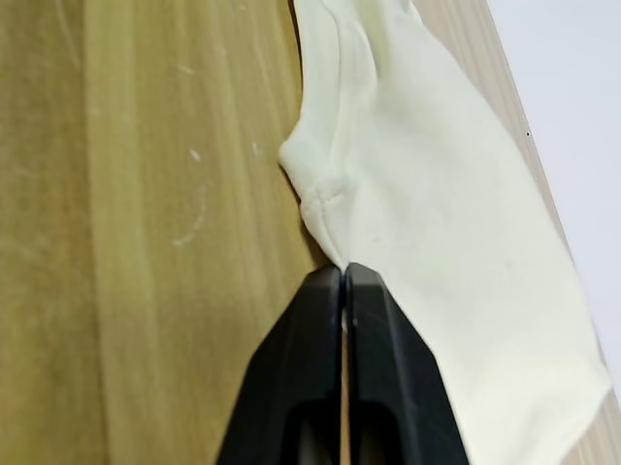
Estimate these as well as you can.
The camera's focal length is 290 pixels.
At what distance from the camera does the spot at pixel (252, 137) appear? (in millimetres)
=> I'd say 109 mm.
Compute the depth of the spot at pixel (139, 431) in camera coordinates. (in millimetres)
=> 90 mm or so.
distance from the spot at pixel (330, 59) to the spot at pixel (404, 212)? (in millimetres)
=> About 79 mm, straight-line.
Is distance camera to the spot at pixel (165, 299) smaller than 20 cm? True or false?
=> true
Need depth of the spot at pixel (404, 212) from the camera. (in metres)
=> It's roughly 0.123 m from the lens.
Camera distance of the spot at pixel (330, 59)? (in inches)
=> Approximately 5.3 in.
